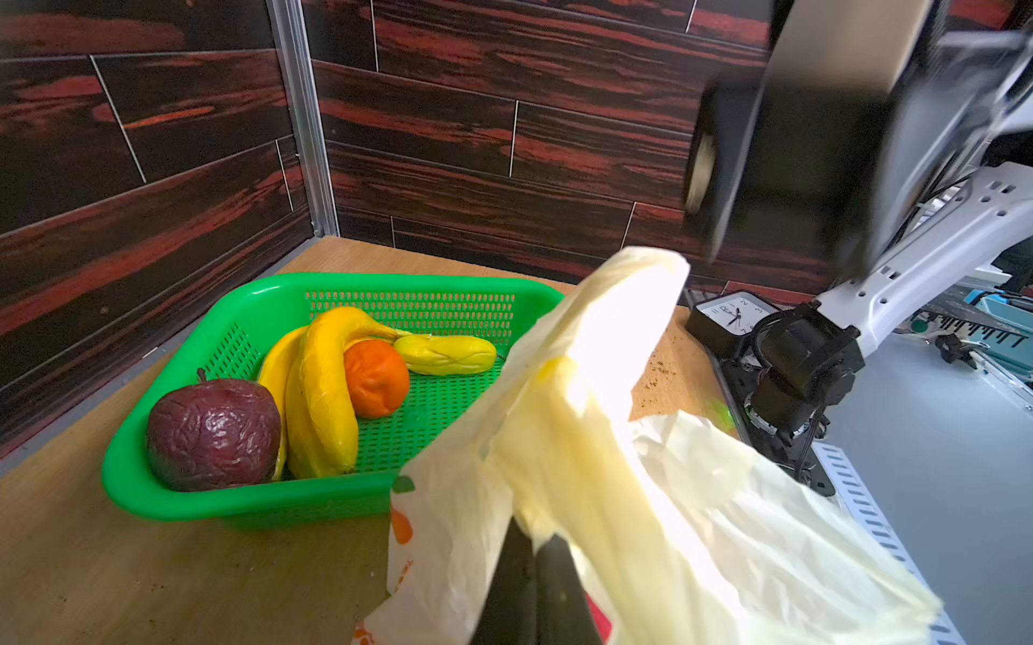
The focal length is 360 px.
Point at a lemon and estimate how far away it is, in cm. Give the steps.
Pixel: (447, 353)
Edges: (443, 376), (445, 336)
Span in the image = √((445 − 443)² + (376 − 336)²) = 40 px
Real span ≈ 4.5 cm
Distance from the camera = focal length × real span ÷ span in the image = 360 × 4.5 ÷ 40 = 40.5 cm
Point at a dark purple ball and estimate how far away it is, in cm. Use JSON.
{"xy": [216, 434], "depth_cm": 23.8}
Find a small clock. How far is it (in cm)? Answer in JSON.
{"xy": [733, 315], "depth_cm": 59.2}
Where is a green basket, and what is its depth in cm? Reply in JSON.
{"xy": [251, 506], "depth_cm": 22.6}
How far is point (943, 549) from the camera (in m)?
0.373
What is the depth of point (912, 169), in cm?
14.1
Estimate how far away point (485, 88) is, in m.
0.561
